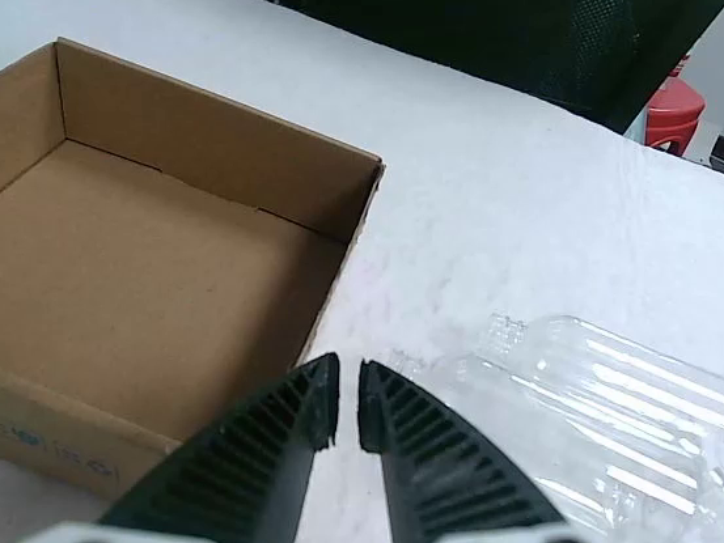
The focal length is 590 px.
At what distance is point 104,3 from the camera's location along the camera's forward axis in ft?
1.392

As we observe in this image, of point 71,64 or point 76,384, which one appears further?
point 71,64

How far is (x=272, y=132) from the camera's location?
0.899ft

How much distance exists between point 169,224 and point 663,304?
27.3 centimetres

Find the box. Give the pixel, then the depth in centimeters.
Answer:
(217, 107), 27.5 centimeters

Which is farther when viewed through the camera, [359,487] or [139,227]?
[139,227]

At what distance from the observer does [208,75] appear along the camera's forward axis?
1.282 feet

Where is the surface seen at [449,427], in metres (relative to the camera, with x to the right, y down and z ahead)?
(0.016, 0.029, 0.108)

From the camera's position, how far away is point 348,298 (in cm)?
28.5

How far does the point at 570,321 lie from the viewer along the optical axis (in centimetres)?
30.9

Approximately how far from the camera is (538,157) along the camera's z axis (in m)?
0.413

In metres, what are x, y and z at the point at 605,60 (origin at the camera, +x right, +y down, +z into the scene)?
(0.243, -0.210, 0.589)

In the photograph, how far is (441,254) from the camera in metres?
0.322

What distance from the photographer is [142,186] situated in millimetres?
305

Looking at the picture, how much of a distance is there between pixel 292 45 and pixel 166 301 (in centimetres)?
25.9

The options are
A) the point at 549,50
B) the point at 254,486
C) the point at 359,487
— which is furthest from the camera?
the point at 549,50

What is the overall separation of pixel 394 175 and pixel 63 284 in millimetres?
193

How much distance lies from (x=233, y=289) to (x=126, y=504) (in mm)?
190
